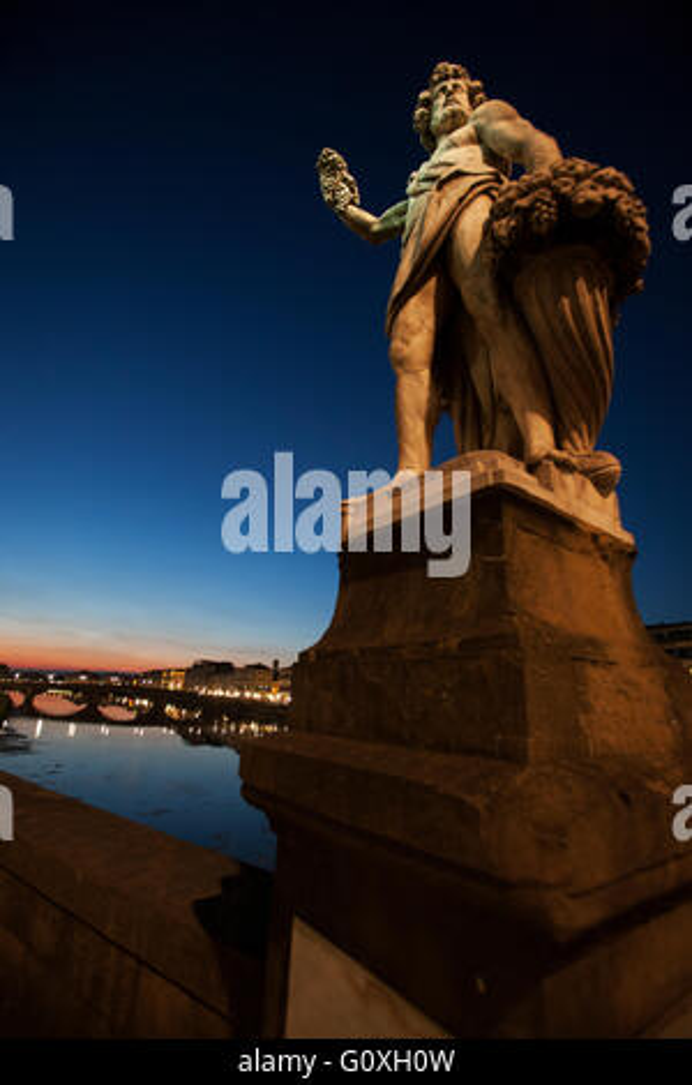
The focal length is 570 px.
The overall length of the marble statue @ x=499, y=285 works out to 215 cm.
Relative to the camera, the marble statue @ x=499, y=285 sits at a depth of 303 cm.
